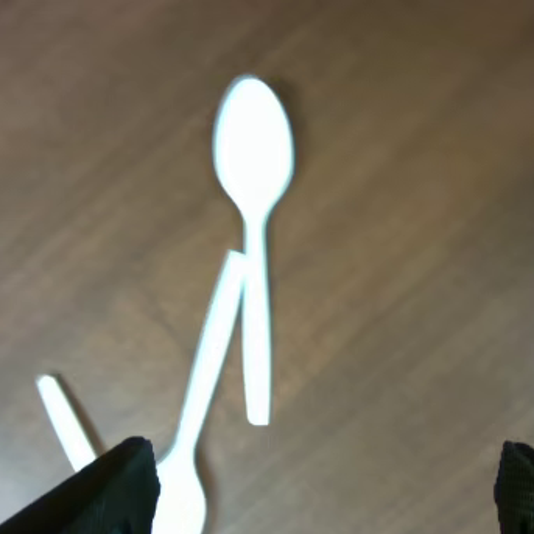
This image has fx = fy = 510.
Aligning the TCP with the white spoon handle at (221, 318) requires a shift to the left.
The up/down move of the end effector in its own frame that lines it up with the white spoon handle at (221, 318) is 53 mm down.
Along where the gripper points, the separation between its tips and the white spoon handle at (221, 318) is 151 mm.
